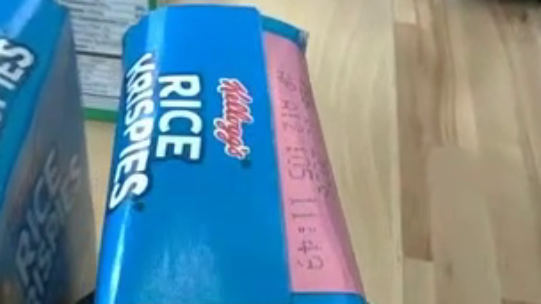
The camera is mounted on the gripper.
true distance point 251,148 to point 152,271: 3cm
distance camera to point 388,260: 24cm
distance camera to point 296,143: 10cm
